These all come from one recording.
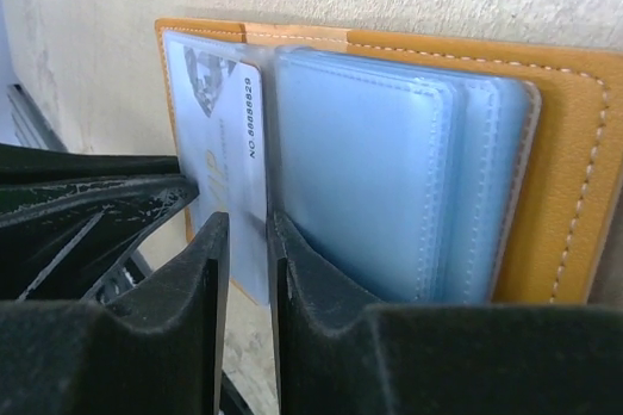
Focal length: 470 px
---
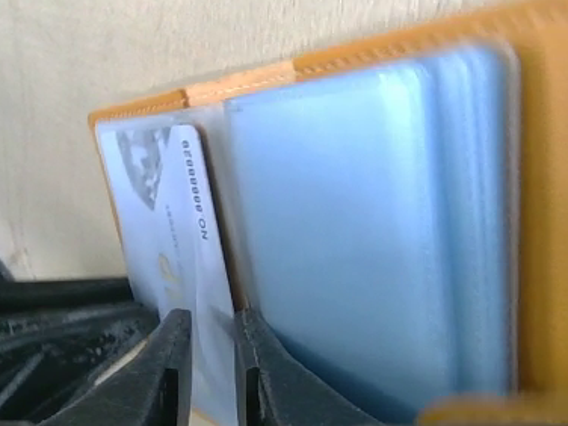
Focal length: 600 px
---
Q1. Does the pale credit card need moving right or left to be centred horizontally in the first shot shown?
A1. Right

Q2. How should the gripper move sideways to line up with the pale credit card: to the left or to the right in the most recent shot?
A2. Left

